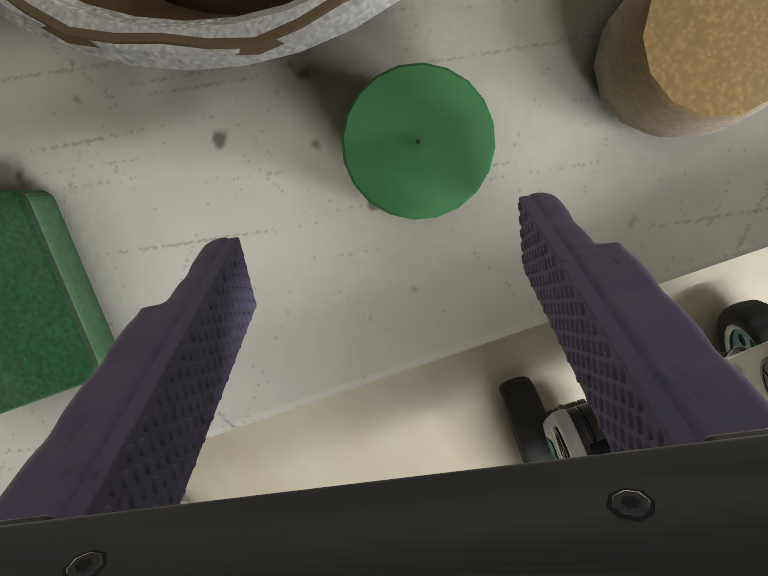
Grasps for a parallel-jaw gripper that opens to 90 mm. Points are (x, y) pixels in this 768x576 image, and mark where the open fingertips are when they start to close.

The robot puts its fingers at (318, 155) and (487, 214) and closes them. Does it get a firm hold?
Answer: Yes

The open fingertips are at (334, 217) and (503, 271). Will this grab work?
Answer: No

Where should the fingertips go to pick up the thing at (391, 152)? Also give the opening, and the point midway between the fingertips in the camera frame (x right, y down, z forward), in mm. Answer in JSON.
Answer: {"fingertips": [[321, 136], [511, 157]], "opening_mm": 77, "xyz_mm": [13, -57, 274]}

